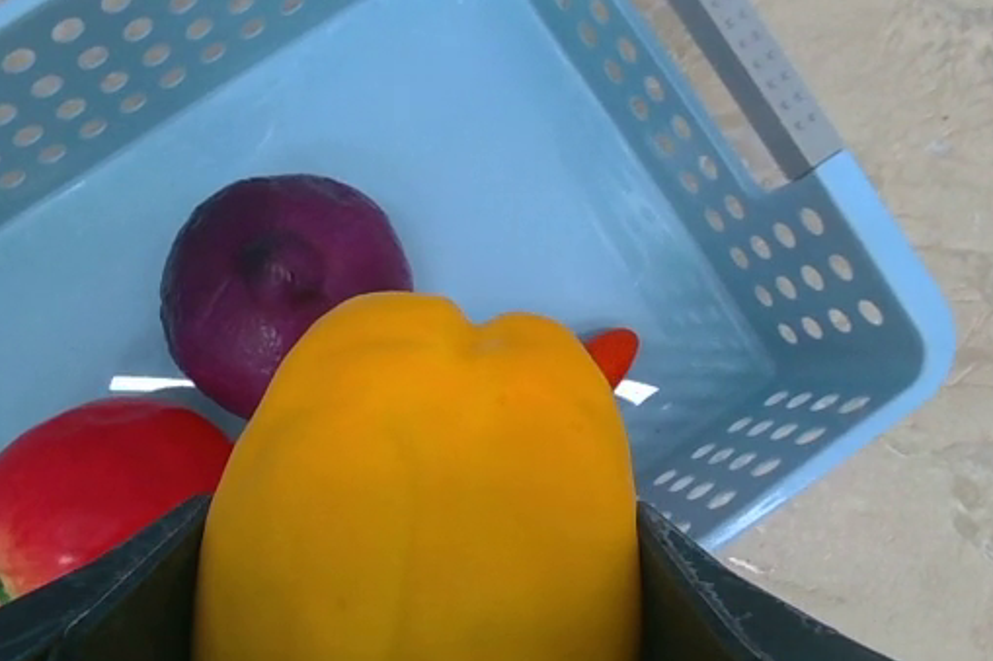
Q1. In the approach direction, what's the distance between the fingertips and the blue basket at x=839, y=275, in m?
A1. 0.093 m

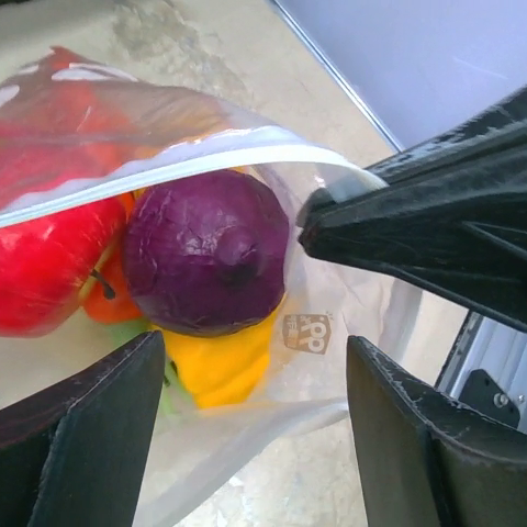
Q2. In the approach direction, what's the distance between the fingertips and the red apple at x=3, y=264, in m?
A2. 0.018 m

